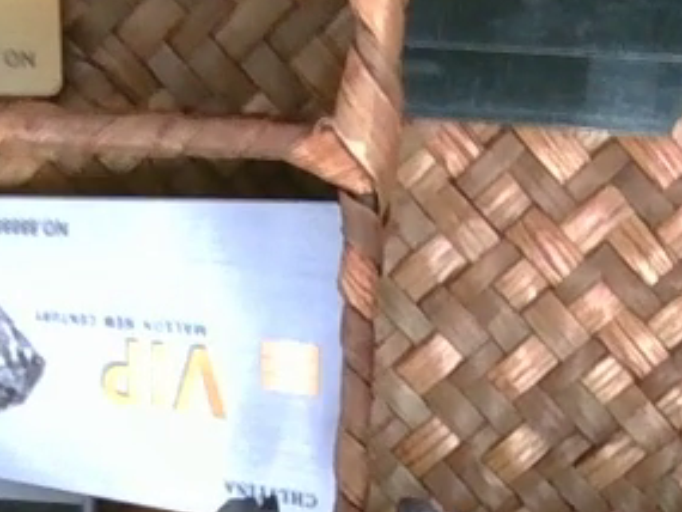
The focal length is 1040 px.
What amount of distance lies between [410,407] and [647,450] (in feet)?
0.163

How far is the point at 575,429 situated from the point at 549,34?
0.078 metres

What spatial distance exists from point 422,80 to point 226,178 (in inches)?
1.65

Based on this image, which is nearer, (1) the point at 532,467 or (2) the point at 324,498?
(2) the point at 324,498

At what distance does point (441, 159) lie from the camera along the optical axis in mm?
204

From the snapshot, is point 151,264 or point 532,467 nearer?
point 151,264

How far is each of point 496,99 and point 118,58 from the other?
2.87 inches

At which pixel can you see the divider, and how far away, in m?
(367,151), 0.125 m

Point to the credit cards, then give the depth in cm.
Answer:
(156, 376), 18.6 cm

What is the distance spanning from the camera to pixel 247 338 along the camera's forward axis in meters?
0.179

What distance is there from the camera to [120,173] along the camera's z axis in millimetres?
205

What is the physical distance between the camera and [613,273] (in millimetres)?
206

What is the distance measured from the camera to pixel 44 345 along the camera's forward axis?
194mm

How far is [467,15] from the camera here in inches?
7.78

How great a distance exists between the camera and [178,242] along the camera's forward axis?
0.602 ft

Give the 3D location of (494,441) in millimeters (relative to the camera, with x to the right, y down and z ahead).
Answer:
(32, 38, 211)

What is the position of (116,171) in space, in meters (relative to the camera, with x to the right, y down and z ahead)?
(-0.044, -0.016, 0.205)

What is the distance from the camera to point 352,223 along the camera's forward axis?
12.9 cm
